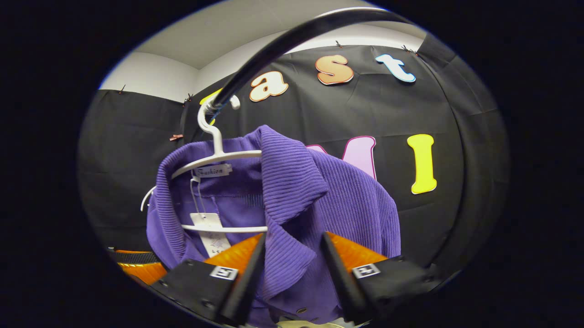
Tell me the depth offset from the point at (389, 180) to the point at (339, 66). I need it in cm. 8.2 cm
